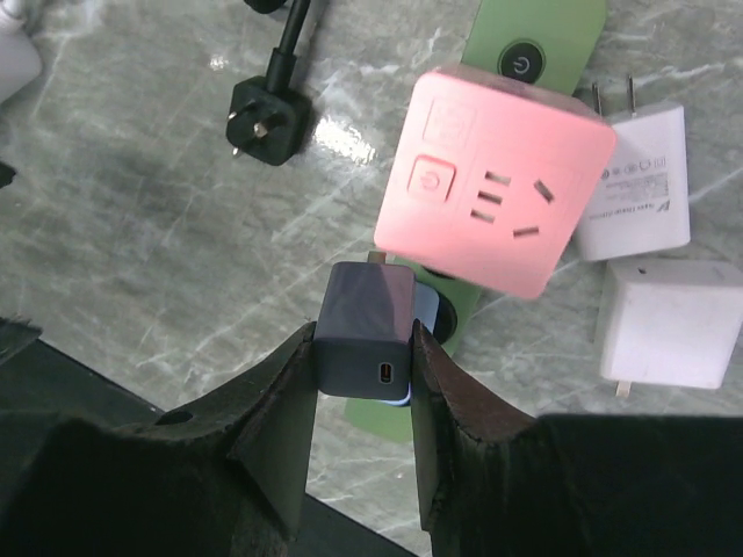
Prompt: Compared with the white adapter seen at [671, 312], does the plug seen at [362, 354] need the focus ring turned more toward infinity?
Response: No

Prompt: Which would be the incorrect pick if the instruction was 'take the one on the right in this view', the plug or the white adapter?
Response: The plug

Prompt: Poking the white adapter so it moves toward the image's vertical centre line: right or left side?
Response: Right

